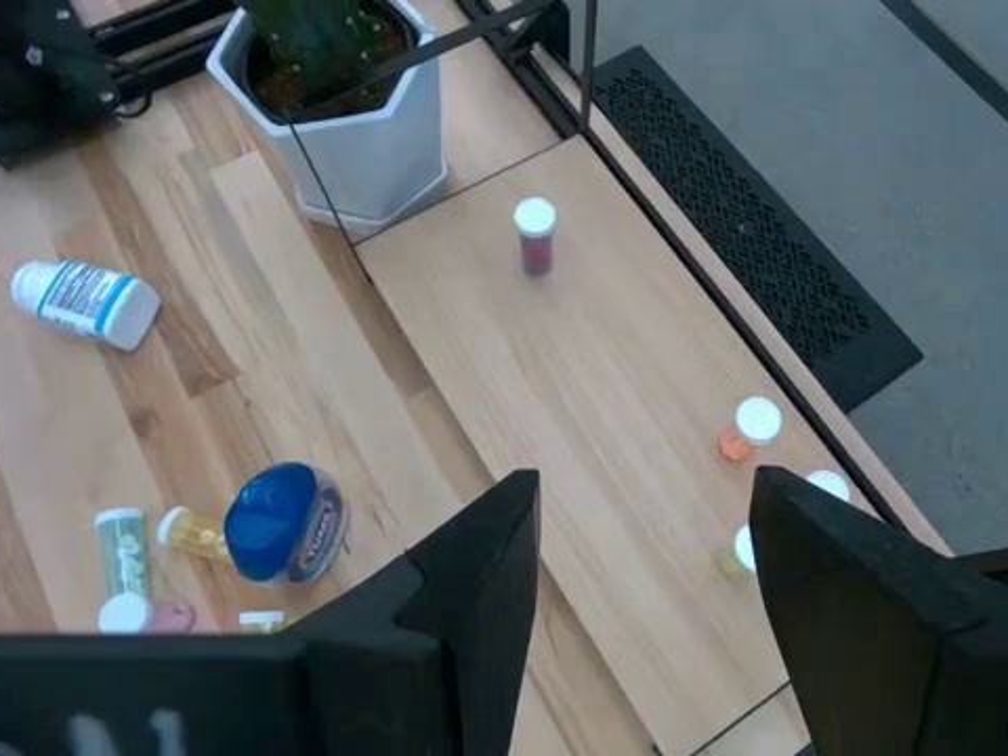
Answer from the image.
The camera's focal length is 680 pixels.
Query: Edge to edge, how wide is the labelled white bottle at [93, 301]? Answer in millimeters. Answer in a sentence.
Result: Width-wise, the labelled white bottle at [93, 301] comes in at 49 millimetres.
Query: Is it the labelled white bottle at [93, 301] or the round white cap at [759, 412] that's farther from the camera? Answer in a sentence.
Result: From the camera's viewpoint, the farther of the labelled white bottle at [93, 301] and the round white cap at [759, 412] is the labelled white bottle.
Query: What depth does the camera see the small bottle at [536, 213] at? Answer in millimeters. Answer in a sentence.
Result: The small bottle at [536, 213] has a depth from the camera of 436 millimetres.
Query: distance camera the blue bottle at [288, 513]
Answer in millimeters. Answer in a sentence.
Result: The distance from the camera to the blue bottle at [288, 513] is 387 millimetres.
